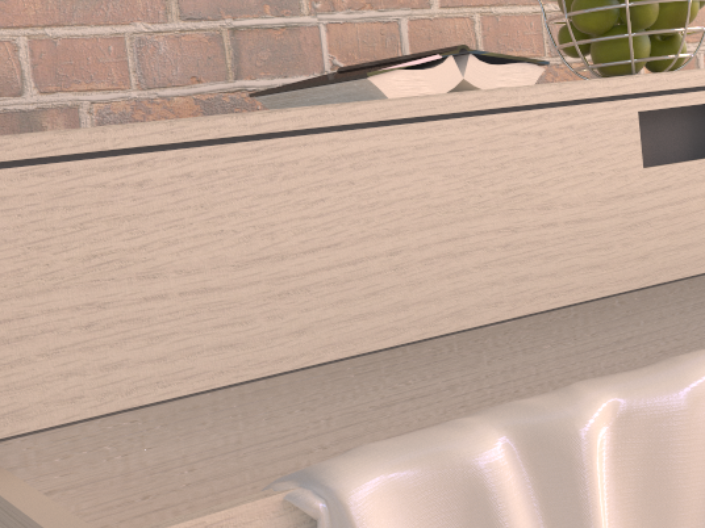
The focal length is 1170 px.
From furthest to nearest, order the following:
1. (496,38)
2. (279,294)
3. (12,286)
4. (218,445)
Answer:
(496,38) → (218,445) → (279,294) → (12,286)

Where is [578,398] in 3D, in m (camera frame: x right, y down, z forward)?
(0.11, 0.06, 0.56)

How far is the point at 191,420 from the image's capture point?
839 millimetres

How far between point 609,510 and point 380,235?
25 cm

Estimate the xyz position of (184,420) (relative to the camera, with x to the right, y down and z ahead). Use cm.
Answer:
(-12, 11, 84)

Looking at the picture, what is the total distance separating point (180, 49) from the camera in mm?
1162

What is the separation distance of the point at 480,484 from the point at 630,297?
580 mm

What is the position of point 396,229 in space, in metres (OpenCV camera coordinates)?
(0.03, -0.02, 0.76)

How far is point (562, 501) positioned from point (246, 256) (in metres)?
0.26

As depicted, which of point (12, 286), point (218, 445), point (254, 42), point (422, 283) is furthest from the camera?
point (254, 42)

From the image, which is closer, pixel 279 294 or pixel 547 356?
pixel 279 294

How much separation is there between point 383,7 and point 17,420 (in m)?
0.77

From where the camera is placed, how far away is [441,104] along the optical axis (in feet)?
2.53

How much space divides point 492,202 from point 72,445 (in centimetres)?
33

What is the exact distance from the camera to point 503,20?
1.37 m

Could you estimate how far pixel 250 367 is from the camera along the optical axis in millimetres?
706

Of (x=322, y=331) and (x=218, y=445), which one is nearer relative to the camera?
(x=322, y=331)

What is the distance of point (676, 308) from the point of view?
109cm

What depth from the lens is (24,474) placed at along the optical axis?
78 cm

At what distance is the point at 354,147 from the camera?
0.74 metres

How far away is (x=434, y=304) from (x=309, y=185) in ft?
0.40

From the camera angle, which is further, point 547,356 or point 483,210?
point 547,356

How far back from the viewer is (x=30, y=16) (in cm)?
109
